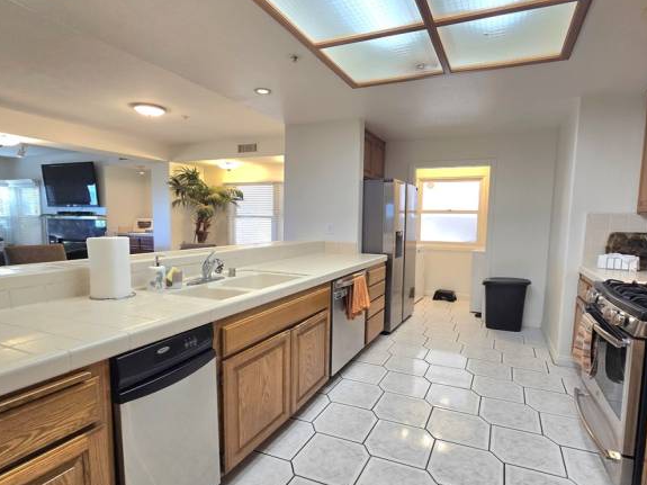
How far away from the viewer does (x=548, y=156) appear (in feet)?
12.3

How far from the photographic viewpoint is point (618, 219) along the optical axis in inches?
100

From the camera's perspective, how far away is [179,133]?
5.46m

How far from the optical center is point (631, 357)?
1.35 meters

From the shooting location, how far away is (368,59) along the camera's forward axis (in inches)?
90.7

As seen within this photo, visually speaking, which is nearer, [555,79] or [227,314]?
[227,314]

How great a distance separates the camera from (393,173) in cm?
455

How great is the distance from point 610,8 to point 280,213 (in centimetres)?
553

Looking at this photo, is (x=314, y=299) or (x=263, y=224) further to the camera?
(x=263, y=224)

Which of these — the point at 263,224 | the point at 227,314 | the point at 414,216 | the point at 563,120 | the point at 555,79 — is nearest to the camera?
the point at 227,314

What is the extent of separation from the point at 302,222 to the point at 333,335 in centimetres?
174

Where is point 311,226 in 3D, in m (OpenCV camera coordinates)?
(-0.12, -0.17, 3.88)

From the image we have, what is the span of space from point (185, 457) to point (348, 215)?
2716mm

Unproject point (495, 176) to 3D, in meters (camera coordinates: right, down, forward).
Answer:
(2.12, -0.81, 3.98)

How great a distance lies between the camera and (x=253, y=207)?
6871 mm

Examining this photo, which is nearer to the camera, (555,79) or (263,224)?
(555,79)

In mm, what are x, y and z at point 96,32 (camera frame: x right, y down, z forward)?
(-1274, -1191, 2082)

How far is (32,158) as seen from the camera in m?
8.27

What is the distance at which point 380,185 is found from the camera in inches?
139

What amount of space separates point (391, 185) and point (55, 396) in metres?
3.11

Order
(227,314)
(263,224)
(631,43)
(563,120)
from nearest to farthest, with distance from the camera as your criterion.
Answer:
(227,314) < (631,43) < (563,120) < (263,224)

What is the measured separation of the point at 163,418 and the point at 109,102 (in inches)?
158

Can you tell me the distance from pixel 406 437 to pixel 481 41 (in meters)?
2.38
